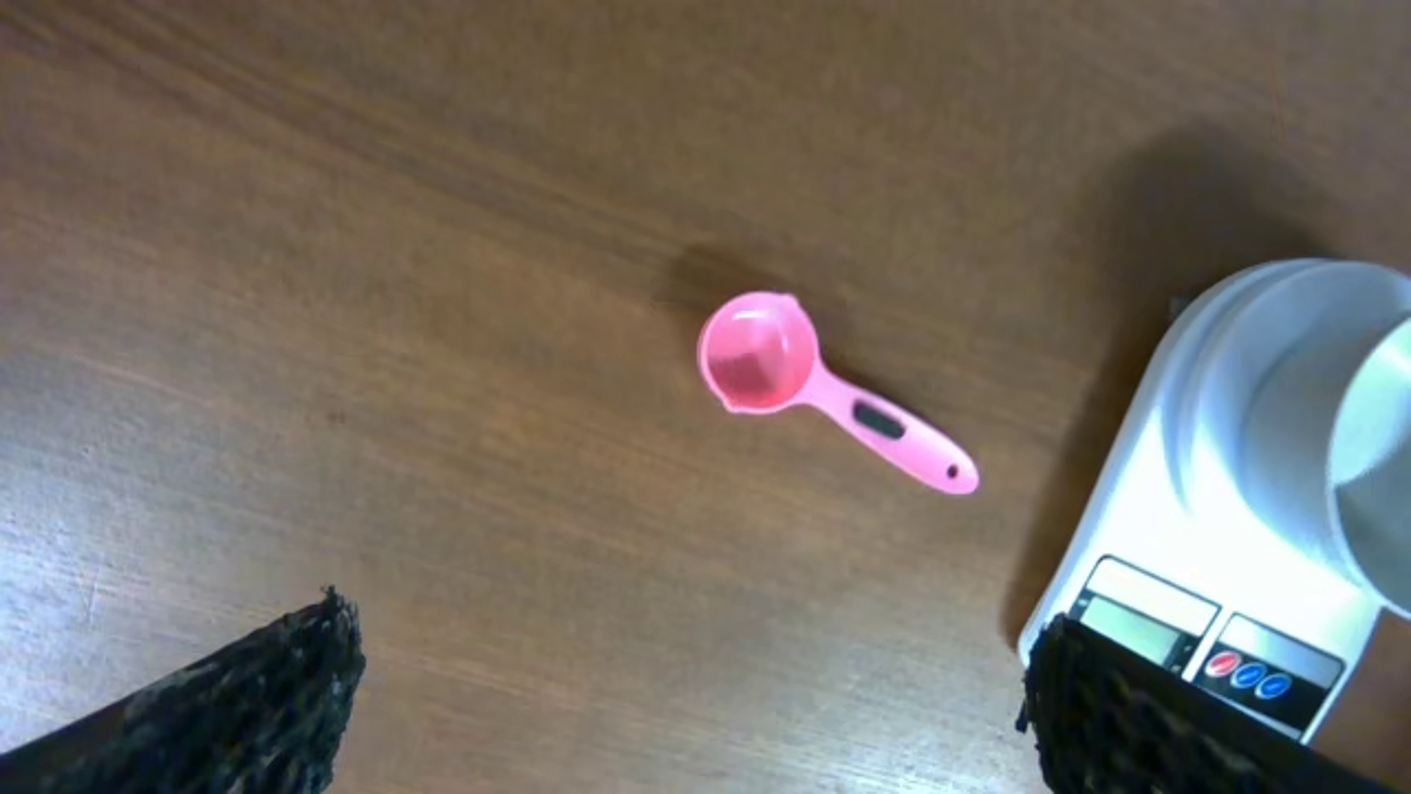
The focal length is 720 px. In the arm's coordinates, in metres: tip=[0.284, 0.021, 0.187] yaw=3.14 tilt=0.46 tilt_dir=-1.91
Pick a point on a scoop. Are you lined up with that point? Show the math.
Scoop: at (766, 373)
Going straight down, the gripper lands at: (625, 468)
Offset right in the image ~ 0.056 m
Offset up in the image ~ 0.039 m
Image right, in the arm's axes = (cos(yaw), sin(yaw)) = (cos(3.14), sin(3.14)) = (-1.000, 0.002)
Image up, in the arm's axes = (-sin(yaw), cos(yaw)) = (-0.002, -1.000)
Move = offset right * image right + offset up * image up = 0.056 * (-1.000, 0.002) + 0.039 * (-0.002, -1.000) = (-0.056, -0.039) m
Goal = tip + move = (0.284, 0.021) + (-0.056, -0.039) = (0.228, -0.018) m
Length of the move = sqrt((-0.056)**2 + (-0.039)**2) = 0.068 m
Lined up (within 0.02 m)? 0.068 >= 0.02, so no
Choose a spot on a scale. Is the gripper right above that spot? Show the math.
Scale: at (1182, 581)
Going straight down, the gripper lands at: (625, 468)
Offset right in the image ~ 0.241 m
Offset up in the image ~ -0.051 m
Image right, in the arm's axes = (cos(yaw), sin(yaw)) = (cos(3.14), sin(3.14)) = (-1.000, 0.002)
Image up, in the arm's axes = (-sin(yaw), cos(yaw)) = (-0.002, -1.000)
Move = offset right * image right + offset up * image up = 0.241 * (-1.000, 0.002) + (-0.051) * (-0.002, -1.000) = (-0.241, 0.051) m
Goal = tip + move = (0.284, 0.021) + (-0.241, 0.051) = (0.043, 0.072) m
Length of the move = sqrt((-0.241)**2 + 0.051**2) = 0.246 m
Lined up (within 0.02 m)? 0.246 >= 0.02, so no
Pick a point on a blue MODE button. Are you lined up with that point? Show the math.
Blue MODE button: at (1275, 684)
Going straight down, the gripper lands at: (625, 468)
Offset right in the image ~ 0.296 m
Offset up in the image ~ -0.102 m
Image right, in the arm's axes = (cos(yaw), sin(yaw)) = (cos(3.14), sin(3.14)) = (-1.000, 0.002)
Image up, in the arm's axes = (-sin(yaw), cos(yaw)) = (-0.002, -1.000)
Move = offset right * image right + offset up * image up = 0.296 * (-1.000, 0.002) + (-0.102) * (-0.002, -1.000) = (-0.296, 0.103) m
Goal = tip + move = (0.284, 0.021) + (-0.296, 0.103) = (-0.012, 0.124) m
Length of the move = sqrt((-0.296)**2 + 0.103**2) = 0.313 m
Lined up (within 0.02 m)? 0.313 >= 0.02, so no
